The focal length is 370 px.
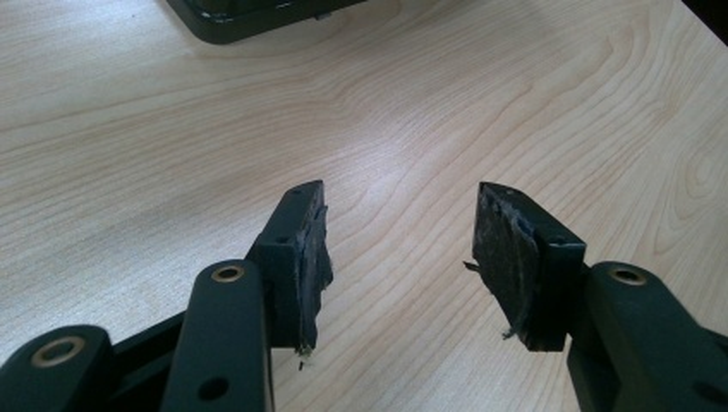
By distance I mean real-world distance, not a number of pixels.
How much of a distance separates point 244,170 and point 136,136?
0.139ft

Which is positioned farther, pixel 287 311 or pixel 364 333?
pixel 364 333

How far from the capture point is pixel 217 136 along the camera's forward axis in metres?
0.156

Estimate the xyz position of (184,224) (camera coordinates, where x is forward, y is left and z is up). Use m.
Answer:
(0.138, 0.067, -0.007)

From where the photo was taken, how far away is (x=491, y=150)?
21.1 cm

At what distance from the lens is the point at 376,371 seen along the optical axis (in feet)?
0.460

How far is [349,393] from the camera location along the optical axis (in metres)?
0.134

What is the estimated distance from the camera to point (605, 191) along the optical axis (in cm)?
23.2

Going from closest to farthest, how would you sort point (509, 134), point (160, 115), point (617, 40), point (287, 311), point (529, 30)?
point (287, 311), point (160, 115), point (509, 134), point (529, 30), point (617, 40)

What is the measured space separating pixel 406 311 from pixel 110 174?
12.5cm

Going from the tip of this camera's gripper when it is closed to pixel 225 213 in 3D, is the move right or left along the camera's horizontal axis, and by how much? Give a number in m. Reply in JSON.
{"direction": "left", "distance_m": 0.064}

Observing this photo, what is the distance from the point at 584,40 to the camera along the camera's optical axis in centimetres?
30.4

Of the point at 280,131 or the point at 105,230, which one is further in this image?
the point at 280,131

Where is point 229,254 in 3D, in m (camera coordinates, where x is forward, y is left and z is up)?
(0.139, 0.050, -0.018)

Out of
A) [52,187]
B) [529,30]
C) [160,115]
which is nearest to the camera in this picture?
[52,187]

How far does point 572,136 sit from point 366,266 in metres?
0.177

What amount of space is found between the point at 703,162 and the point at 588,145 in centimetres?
12.5

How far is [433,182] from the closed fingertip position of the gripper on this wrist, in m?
0.080

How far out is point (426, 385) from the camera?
145 millimetres

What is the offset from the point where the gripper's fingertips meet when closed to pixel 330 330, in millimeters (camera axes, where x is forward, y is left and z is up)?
(29, 23, -45)

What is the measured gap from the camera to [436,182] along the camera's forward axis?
0.615 ft

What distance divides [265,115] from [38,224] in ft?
0.299

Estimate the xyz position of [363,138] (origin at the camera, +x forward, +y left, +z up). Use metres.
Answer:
(0.183, 0.001, 0.033)

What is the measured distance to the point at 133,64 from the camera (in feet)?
0.513

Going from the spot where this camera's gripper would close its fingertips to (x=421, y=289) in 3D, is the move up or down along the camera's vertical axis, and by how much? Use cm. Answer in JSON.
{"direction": "down", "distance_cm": 3.4}

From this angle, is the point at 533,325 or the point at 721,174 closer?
the point at 533,325

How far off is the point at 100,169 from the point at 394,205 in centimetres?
11.7
